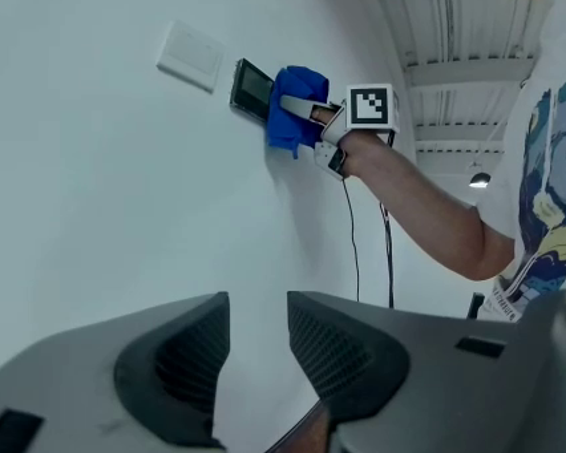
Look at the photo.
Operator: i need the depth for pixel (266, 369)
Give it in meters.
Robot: 0.445 meters
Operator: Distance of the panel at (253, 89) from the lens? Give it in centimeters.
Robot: 28.4 centimeters
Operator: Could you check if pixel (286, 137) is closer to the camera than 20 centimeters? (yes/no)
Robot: no
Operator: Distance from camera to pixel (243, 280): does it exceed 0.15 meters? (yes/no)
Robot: yes
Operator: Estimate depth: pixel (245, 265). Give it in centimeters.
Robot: 34.5 centimeters
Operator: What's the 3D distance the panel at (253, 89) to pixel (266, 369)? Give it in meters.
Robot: 0.600 meters
